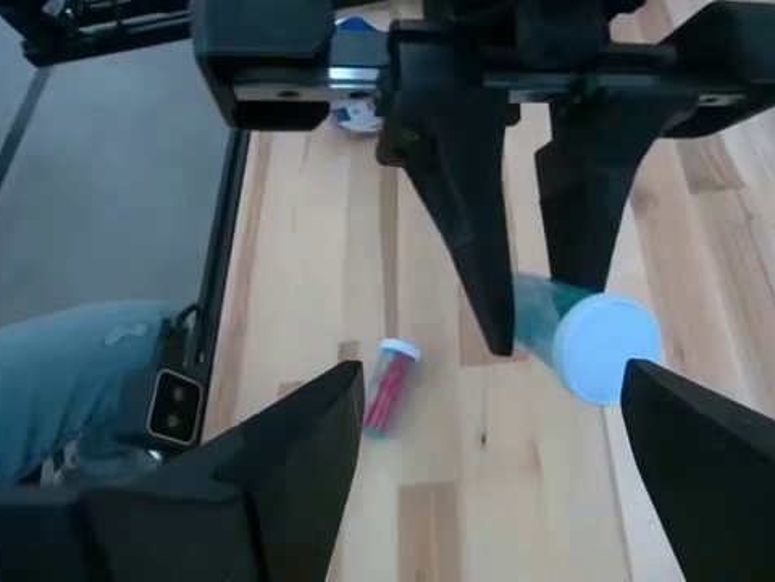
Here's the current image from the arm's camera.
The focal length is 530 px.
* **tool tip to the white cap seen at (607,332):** 3.3 cm
